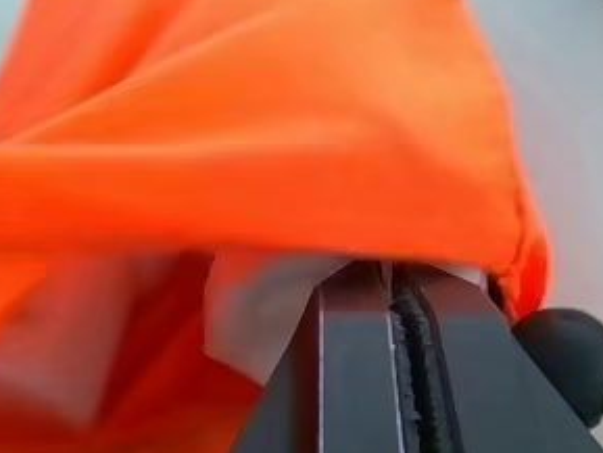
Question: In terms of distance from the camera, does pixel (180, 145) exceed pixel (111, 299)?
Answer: Nope

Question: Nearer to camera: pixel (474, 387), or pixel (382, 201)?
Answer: pixel (474, 387)

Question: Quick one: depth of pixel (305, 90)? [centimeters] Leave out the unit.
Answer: 10.3

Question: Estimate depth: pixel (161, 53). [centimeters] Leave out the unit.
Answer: 11.9

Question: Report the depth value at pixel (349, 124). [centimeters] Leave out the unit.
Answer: 9.9

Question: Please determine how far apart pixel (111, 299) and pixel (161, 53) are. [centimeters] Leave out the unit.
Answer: 3.6

